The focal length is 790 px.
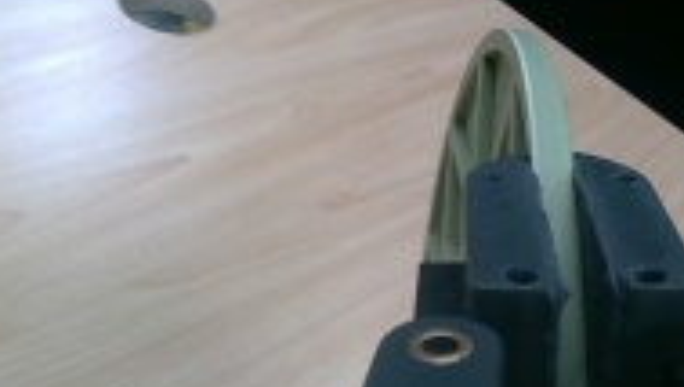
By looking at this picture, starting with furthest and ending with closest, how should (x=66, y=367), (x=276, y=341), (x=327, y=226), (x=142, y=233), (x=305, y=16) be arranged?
(x=305, y=16) → (x=327, y=226) → (x=142, y=233) → (x=276, y=341) → (x=66, y=367)

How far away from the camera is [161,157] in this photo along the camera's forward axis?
1.141ft

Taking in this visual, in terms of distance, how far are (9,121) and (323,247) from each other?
0.444ft

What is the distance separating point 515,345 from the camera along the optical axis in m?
0.08

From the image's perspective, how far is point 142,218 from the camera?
320 millimetres

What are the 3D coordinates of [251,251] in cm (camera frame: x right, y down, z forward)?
(-3.4, 2.3, 32.2)

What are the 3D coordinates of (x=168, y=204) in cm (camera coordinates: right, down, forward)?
(-6.7, 0.4, 32.9)

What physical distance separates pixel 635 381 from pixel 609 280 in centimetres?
1.0

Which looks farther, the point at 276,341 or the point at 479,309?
the point at 276,341

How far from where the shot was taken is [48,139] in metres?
0.34

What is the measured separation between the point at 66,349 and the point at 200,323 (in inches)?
1.70

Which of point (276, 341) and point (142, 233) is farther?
point (142, 233)

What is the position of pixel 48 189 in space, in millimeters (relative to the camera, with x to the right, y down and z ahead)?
(-109, -2, 317)

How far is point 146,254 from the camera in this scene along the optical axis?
306mm

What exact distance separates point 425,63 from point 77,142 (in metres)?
0.21

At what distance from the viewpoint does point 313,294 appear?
313mm

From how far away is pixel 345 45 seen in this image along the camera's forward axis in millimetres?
461

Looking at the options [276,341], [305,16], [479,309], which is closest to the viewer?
[479,309]

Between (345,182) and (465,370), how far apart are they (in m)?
0.30

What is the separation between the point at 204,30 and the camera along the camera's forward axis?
0.43 meters

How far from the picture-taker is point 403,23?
19.79 inches

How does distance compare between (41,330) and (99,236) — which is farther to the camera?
(99,236)

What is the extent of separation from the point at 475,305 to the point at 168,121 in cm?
30.6
